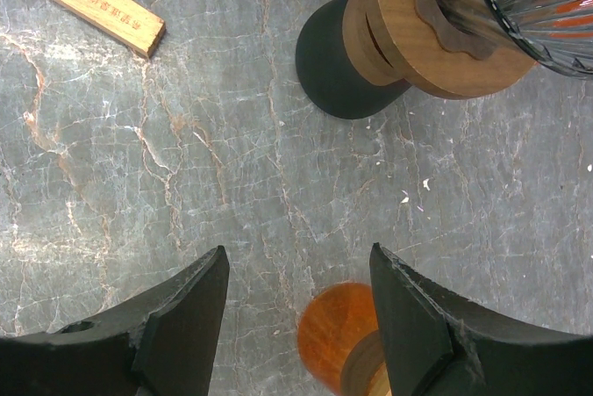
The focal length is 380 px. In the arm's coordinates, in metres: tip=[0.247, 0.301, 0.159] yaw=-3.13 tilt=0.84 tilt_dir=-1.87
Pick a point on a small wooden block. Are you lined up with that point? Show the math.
Small wooden block: pixel (119, 17)
Where the gripper would land if lowered straight down: (238, 215)
Offset right in the picture ≈ -0.076 m
Offset up in the picture ≈ 0.133 m
Picture right, in the arm's axes = (cos(yaw), sin(yaw)) = (cos(-3.13), sin(-3.13)) = (-1.000, -0.012)
Picture up, in the arm's axes = (-sin(yaw), cos(yaw)) = (0.012, -1.000)
Move = offset right × picture right + offset up × picture up = -0.076 × (-1.000, -0.012) + 0.133 × (0.012, -1.000) = (0.078, -0.132) m
Target = tip + move = (0.247, 0.301) + (0.078, -0.132) = (0.325, 0.169) m
Distance to move = √(0.078² + (-0.132)²) = 0.153 m
Lined up (within 0.02 m)? 0.153 ≥ 0.02, so no
